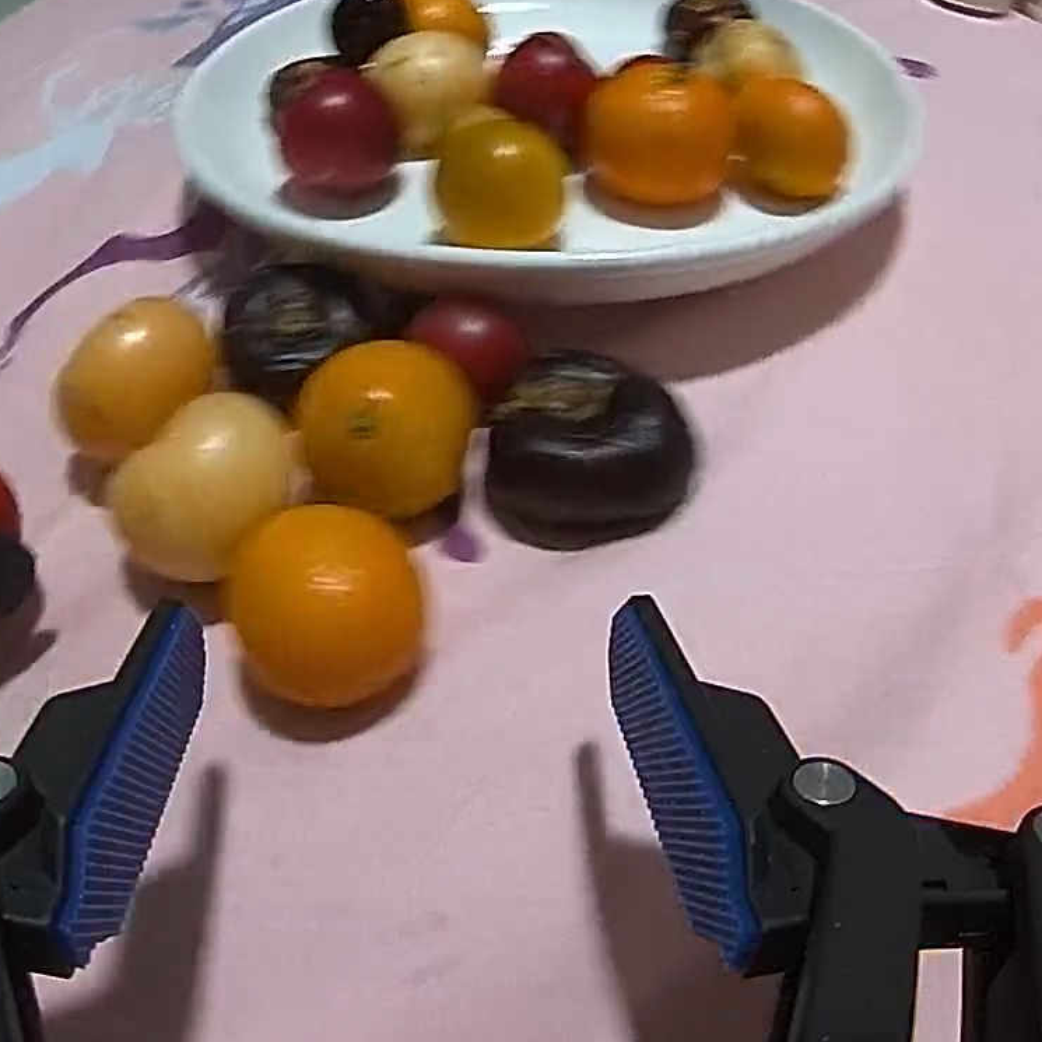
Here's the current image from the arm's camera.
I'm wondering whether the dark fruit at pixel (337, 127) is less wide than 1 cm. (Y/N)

N

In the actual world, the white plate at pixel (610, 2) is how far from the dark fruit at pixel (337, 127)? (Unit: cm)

18.6 cm

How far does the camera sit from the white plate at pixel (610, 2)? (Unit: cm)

35.5 cm

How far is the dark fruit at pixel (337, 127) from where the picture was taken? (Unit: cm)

24.5 cm

